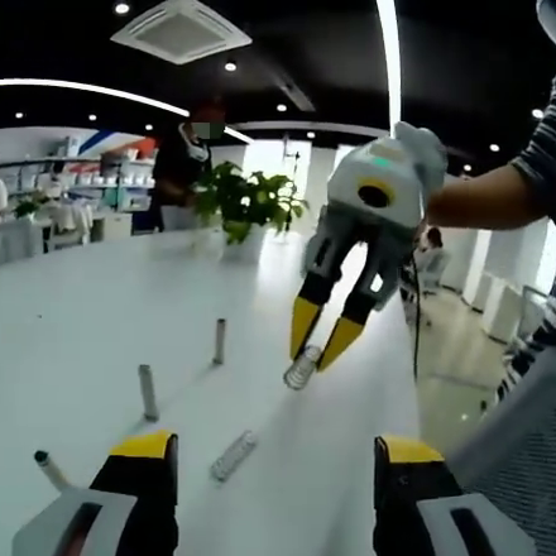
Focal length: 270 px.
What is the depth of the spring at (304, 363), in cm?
21.4
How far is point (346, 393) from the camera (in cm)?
30.1
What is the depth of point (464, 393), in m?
1.774
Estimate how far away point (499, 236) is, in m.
3.409
